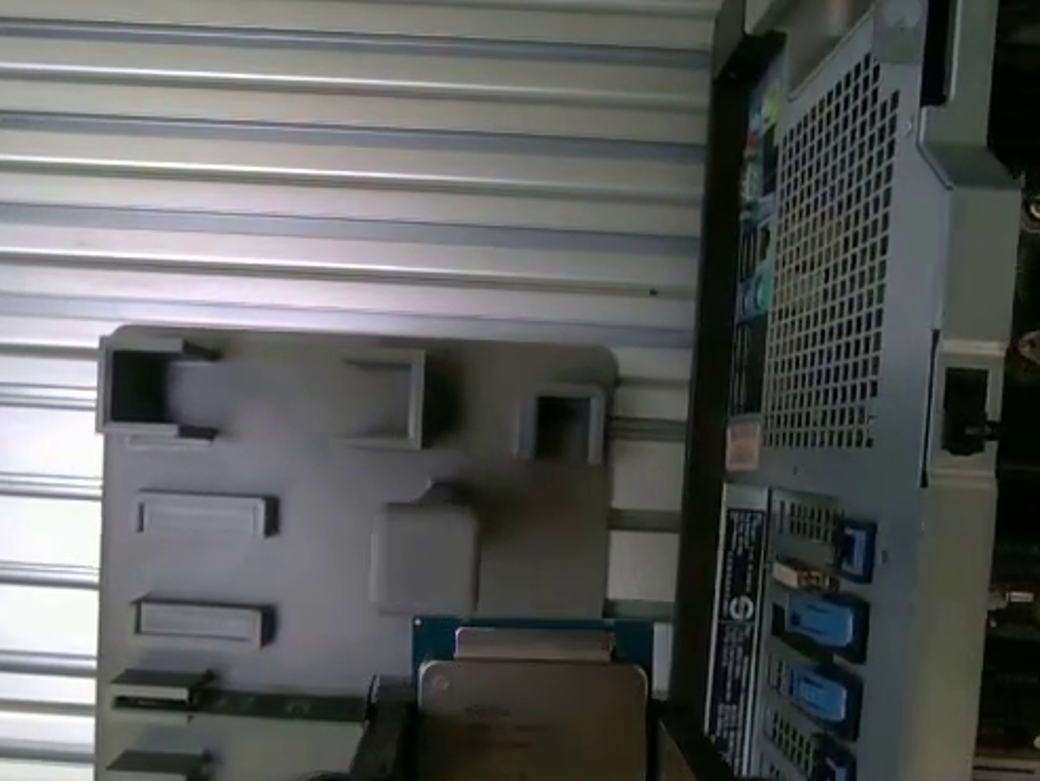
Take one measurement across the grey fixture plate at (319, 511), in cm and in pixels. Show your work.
Physical size ≈ 21.7 cm
Edges: (102, 564), (604, 582)
Size in the image = √((604 − 102)² + (582 − 564)²) = 502 px
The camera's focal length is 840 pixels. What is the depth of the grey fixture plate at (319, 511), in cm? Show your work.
Distance from the camera = focal length × physical size ÷ size in the image = 840 × 21.7 ÷ 502 = 36.3 cm
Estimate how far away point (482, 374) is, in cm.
35.5
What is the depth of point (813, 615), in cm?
22.9
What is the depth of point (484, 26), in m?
0.355
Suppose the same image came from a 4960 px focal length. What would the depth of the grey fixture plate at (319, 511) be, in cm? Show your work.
Distance from the camera = focal length × physical size ÷ size in the image = 4960 × 21.7 ÷ 502 = 214.4 cm
